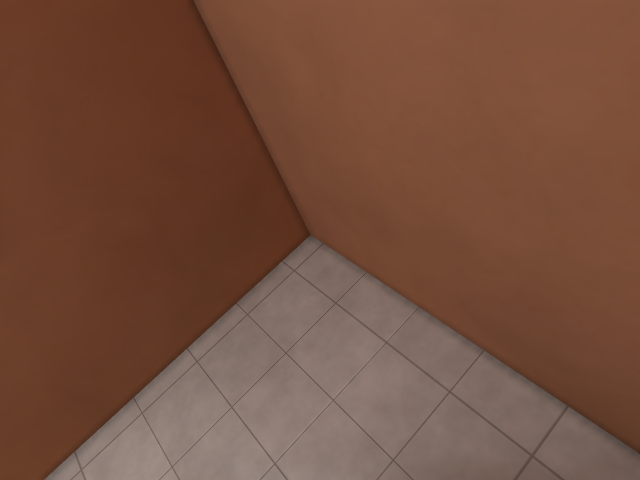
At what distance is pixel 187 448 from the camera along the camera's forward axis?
1.668m

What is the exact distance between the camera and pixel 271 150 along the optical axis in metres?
1.766

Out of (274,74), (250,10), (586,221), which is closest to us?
(586,221)

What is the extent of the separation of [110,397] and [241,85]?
1.384 meters

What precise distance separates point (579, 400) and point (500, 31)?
1.132 metres

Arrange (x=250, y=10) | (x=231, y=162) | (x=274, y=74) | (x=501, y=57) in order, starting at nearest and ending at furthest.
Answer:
(x=501, y=57)
(x=250, y=10)
(x=274, y=74)
(x=231, y=162)

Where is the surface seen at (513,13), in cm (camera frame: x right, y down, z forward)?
(28.1, -32.9, 62.5)

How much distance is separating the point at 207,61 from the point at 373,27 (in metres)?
0.806

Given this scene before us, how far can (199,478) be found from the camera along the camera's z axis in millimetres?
1580

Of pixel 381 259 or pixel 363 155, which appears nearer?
pixel 363 155

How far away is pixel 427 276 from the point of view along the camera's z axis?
58.33 inches

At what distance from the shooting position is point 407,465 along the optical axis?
1401 mm

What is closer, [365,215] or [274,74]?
[274,74]

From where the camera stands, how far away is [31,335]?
1.477 meters

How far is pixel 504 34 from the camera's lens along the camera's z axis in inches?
25.88

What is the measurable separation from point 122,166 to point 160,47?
0.401m

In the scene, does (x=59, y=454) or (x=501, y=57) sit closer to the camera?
(x=501, y=57)

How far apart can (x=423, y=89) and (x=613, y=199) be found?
397 millimetres

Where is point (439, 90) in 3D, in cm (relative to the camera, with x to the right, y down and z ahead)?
(23.3, -29.1, 83.8)

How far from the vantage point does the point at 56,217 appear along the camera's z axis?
136.5 centimetres

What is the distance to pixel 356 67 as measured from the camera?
980mm

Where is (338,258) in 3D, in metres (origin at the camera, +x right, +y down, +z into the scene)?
(0.088, 0.088, 2.042)

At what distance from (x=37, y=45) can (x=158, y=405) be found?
4.602 ft
